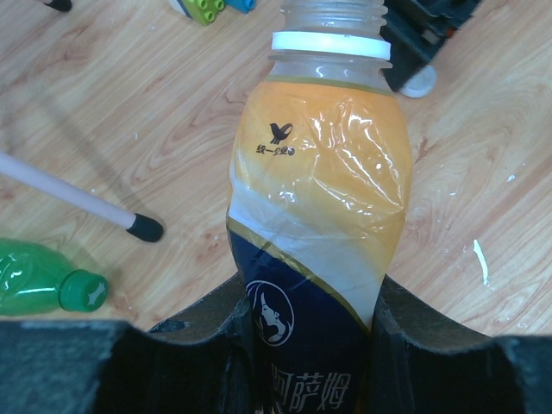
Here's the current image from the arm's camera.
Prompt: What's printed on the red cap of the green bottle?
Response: The green bottle's cap is green, not red, and it has a pale star-like mark.

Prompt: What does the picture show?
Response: A dark gripper holds an open plastic bottle with an orange, white and navy label above a light wood-look floor, with a green bottle, a white rod and other items around it.

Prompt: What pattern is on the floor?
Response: Light wood grain

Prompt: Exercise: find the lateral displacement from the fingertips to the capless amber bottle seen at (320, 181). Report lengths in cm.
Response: 0.2 right

